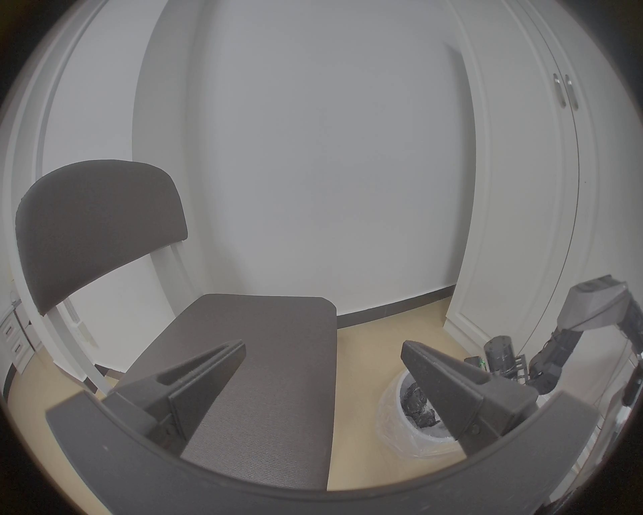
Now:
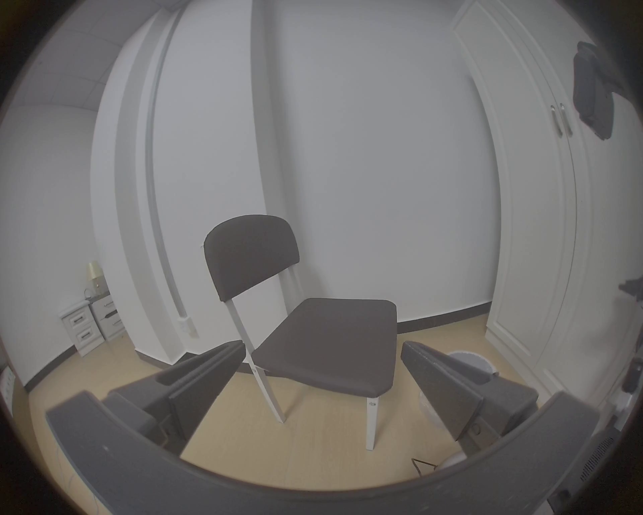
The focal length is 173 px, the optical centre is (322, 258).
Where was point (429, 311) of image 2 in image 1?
[378, 301]
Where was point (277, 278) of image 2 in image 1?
[151, 266]
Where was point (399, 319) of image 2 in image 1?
[339, 312]
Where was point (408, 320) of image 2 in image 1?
[352, 311]
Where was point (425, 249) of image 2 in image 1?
[375, 225]
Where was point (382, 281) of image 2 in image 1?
[319, 265]
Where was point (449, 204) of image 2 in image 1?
[408, 171]
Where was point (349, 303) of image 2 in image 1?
[261, 304]
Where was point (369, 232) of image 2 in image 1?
[301, 198]
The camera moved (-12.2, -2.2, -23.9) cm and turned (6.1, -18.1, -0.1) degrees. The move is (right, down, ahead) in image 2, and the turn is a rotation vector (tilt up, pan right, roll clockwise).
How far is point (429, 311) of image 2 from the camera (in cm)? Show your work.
Same point in image 1: (378, 301)
Lens distortion: too large to triangulate
Estimated depth ≈ 94.8 cm
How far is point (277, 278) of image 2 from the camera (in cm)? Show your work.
Same point in image 1: (151, 266)
Lens distortion: too large to triangulate
Estimated depth ≈ 65.7 cm
